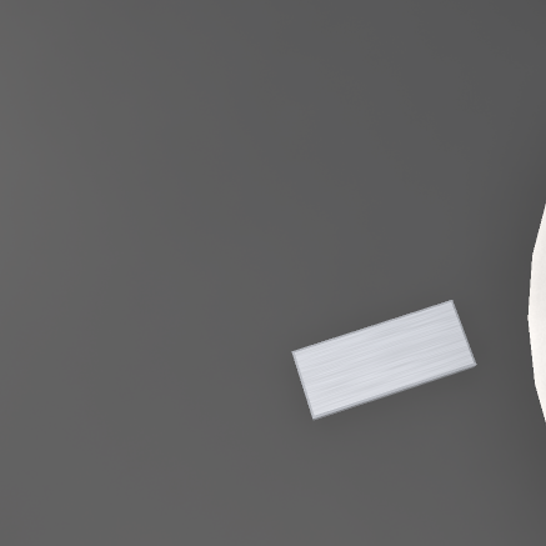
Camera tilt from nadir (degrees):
15
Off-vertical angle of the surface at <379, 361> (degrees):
90
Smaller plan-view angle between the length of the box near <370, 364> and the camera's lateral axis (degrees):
17
